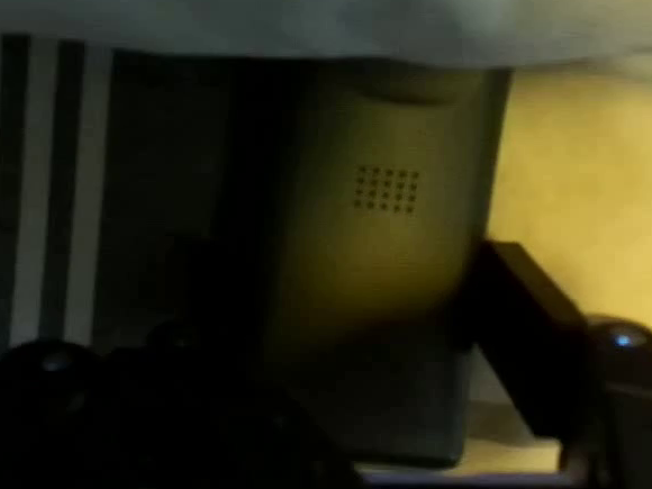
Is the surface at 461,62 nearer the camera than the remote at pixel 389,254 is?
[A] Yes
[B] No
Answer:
A
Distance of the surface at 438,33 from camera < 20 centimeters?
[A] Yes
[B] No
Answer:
A
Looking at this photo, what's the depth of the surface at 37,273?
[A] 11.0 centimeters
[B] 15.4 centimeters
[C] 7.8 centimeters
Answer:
B
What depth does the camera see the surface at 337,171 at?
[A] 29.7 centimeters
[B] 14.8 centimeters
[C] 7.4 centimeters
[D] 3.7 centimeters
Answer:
B
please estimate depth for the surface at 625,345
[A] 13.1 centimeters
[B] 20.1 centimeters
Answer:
A
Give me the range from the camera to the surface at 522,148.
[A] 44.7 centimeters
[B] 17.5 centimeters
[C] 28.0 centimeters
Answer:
B
